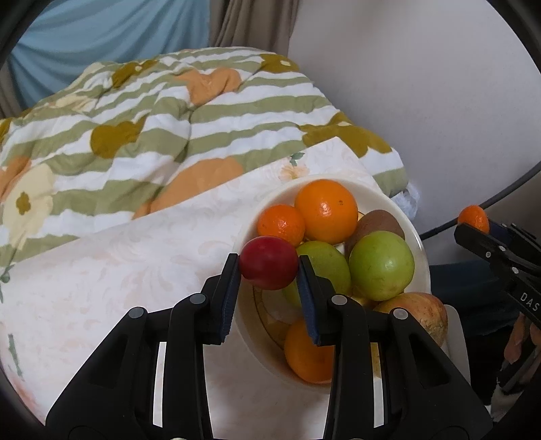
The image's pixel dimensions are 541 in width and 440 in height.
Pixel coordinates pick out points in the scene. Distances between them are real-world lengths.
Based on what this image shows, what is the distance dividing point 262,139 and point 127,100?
522 mm

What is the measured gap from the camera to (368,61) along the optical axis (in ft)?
1.898

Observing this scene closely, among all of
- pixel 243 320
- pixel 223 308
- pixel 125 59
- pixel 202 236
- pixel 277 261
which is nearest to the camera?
pixel 223 308

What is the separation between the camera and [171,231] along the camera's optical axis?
0.183m

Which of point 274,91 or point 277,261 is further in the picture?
point 274,91

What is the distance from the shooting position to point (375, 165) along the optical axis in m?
0.414

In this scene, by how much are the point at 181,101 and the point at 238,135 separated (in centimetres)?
19.9

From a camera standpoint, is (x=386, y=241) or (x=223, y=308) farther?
(x=386, y=241)

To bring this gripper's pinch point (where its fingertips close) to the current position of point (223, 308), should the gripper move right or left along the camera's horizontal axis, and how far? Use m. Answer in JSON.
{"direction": "left", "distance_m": 0.017}

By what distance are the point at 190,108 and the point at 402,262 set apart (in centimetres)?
60.9

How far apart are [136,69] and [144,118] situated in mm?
434

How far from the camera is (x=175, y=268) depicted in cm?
16.5

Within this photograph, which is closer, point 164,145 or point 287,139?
point 164,145

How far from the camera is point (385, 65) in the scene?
1.730 ft

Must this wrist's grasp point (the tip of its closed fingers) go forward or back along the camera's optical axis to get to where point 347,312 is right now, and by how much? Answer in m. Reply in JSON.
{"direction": "back", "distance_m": 0.065}

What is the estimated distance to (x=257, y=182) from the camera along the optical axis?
0.237m

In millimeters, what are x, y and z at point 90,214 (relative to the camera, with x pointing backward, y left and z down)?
(-321, 382, 16)

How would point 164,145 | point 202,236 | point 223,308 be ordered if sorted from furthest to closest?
point 164,145 > point 202,236 > point 223,308

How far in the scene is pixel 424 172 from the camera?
560 mm

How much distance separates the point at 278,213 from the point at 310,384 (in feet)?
0.436

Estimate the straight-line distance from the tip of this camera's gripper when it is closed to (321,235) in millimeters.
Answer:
53

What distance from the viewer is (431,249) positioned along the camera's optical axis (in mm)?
585

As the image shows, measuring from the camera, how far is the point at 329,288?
86 millimetres

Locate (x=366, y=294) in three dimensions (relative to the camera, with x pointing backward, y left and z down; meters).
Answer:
(-0.129, -0.070, 0.063)

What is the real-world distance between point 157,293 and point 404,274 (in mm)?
197

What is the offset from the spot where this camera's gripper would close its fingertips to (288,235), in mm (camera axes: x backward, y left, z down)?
(-19, -14, -14)

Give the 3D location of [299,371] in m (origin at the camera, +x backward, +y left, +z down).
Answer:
(-0.105, -0.020, 0.109)
